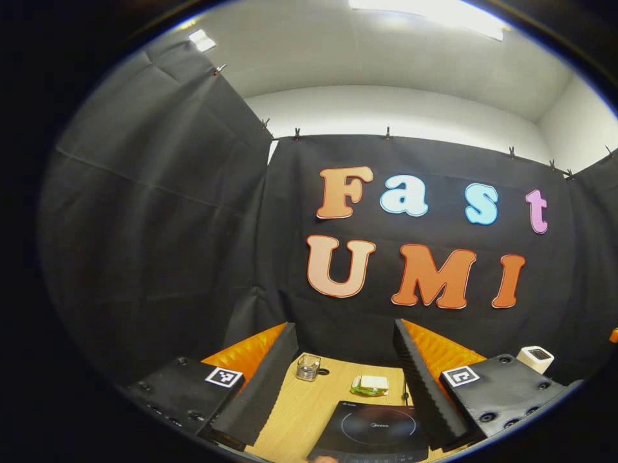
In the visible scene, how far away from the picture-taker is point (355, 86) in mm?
1372

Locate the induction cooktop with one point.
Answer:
[374, 427]

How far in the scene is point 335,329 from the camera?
82.8cm

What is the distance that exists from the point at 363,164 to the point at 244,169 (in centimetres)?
56.3

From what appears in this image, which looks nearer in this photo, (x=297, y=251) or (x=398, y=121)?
(x=297, y=251)

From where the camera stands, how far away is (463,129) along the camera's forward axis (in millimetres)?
1032

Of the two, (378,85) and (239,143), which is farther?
(378,85)

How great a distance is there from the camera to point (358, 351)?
76.6 cm

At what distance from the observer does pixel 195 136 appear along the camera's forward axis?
1.978 feet

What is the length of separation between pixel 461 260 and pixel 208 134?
1159 mm

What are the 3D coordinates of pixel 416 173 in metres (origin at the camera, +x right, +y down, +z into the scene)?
(0.479, -0.306, 0.805)

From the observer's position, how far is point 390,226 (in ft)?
2.640

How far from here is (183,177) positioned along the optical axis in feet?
1.996

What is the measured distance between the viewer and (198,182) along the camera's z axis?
2.223ft

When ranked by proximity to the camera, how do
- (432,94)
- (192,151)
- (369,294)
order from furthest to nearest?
(432,94), (369,294), (192,151)

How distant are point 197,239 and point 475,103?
2.332 metres

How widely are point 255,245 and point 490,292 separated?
3.708ft

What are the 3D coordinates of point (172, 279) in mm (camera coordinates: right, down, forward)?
(-494, 185, 595)

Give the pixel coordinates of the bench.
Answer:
(310, 402)
